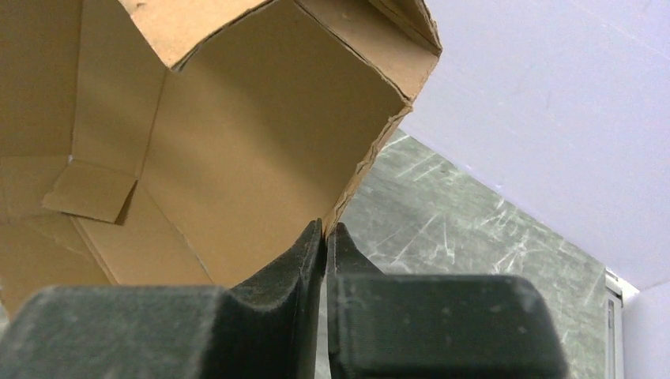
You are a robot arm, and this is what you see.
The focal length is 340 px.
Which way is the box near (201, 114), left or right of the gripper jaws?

Left, judging by the image.

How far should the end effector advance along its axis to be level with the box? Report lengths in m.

That'd be 0.105 metres.

